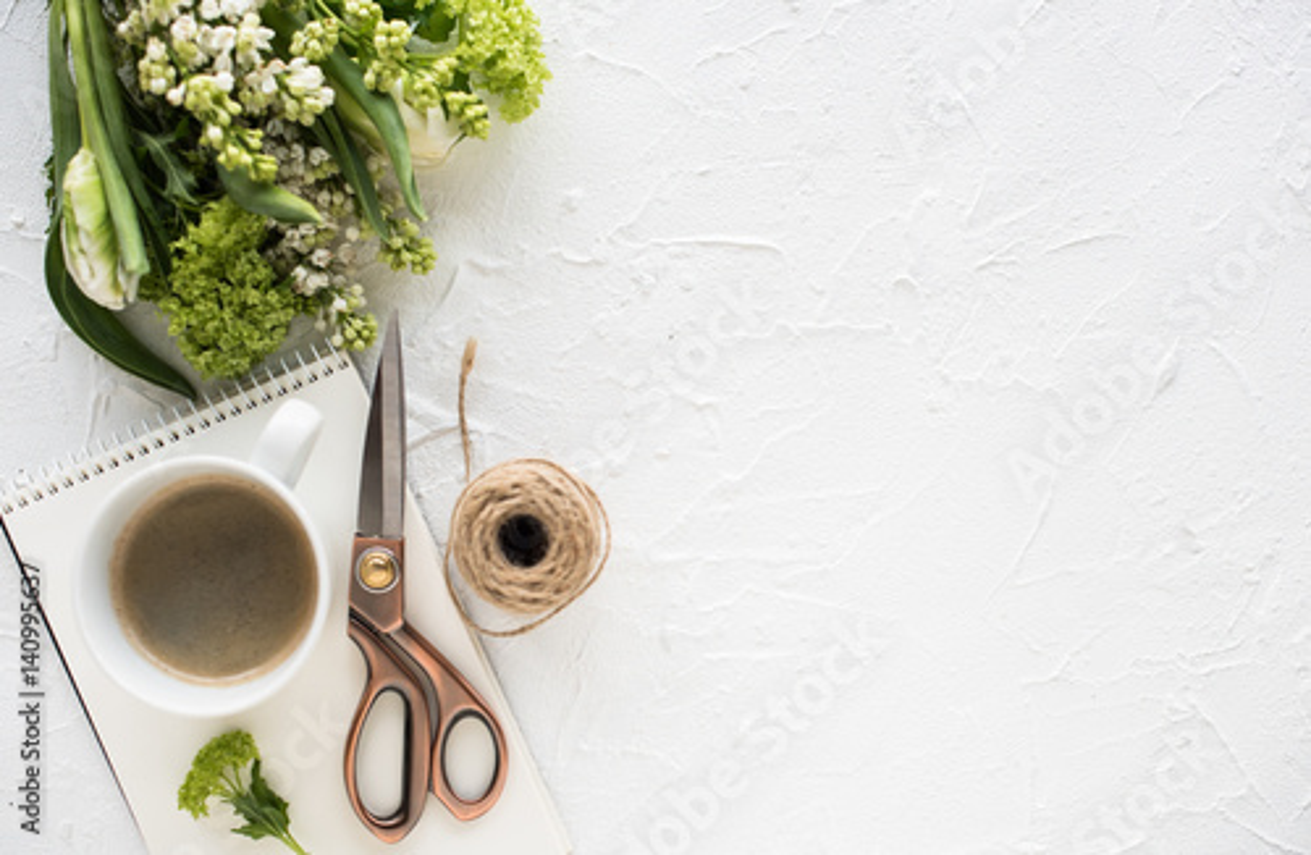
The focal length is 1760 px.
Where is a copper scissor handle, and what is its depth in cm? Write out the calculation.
Location: (423, 727)
Edge pixels: (397, 628), (454, 816)
Size in pixels = √((454 - 397)² + (816 - 628)²) = 196 px
Actual size ≈ 8.3 cm
Depth = focal length · actual size / size in pixels = 1760 · 8.3 / 196 = 74.5 cm
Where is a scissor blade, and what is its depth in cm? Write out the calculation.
Location: (386, 447)
Edge pixels: (378, 536), (394, 313)
Size in pixels = √((394 - 378)² + (536 - 313)²) = 224 px
Actual size ≈ 9.2 cm
Depth = focal length · actual size / size in pixels = 1760 · 9.2 / 224 = 72.3 cm
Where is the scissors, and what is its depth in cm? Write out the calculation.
Location: (394, 636)
Edge pixels: (394, 316), (410, 830)
Size in pixels = √((410 - 394)² + (830 - 316)²) = 514 px
Actual size ≈ 21.3 cm
Depth = focal length · actual size / size in pixels = 1760 · 21.3 / 514 = 72.9 cm
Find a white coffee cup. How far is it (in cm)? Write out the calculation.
Location: (129, 499)
Edge pixels: (132, 693), (292, 402)
Size in pixels = √((292 - 132)² + (693 - 402)²) = 332 px
Actual size ≈ 13.0 cm
Depth = focal length · actual size / size in pixels = 1760 · 13.0 / 332 = 68.9 cm
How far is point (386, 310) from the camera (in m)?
0.763
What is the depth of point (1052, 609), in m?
0.781
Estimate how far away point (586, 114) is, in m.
0.767
